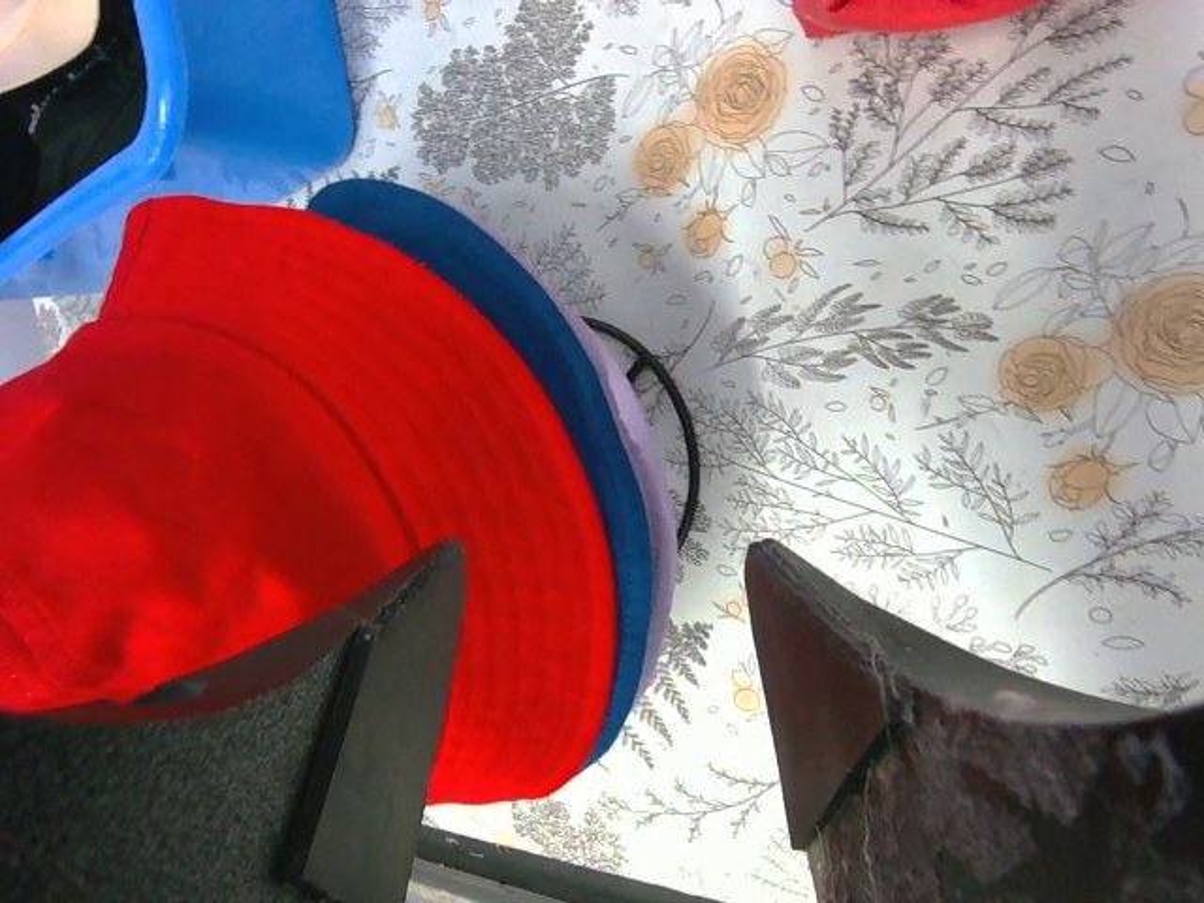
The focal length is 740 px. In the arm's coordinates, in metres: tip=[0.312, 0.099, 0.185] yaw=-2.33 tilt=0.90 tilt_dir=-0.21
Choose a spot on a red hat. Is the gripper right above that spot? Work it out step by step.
Red hat: at (283, 412)
Where the gripper would land: (853, 451)
Offset right in the picture ≈ -0.086 m
Offset up in the picture ≈ 0.025 m
Picture right, in the arm's axes = (cos(yaw), sin(yaw)) = (cos(-2.33), sin(-2.33)) = (-0.688, -0.725)
Picture up, in the arm's axes = (-sin(yaw), cos(yaw)) = (0.725, -0.688)
Move = offset right × picture right + offset up × picture up = -0.086 × (-0.688, -0.725) + 0.025 × (0.725, -0.688) = (0.077, 0.045) m
Target = tip + move = (0.312, 0.099) + (0.077, 0.045) = (0.389, 0.144) m
Distance to move = √(0.077² + 0.045²) = 0.089 m
Lined up (within 0.02 m)? 0.089 ≥ 0.02, so no
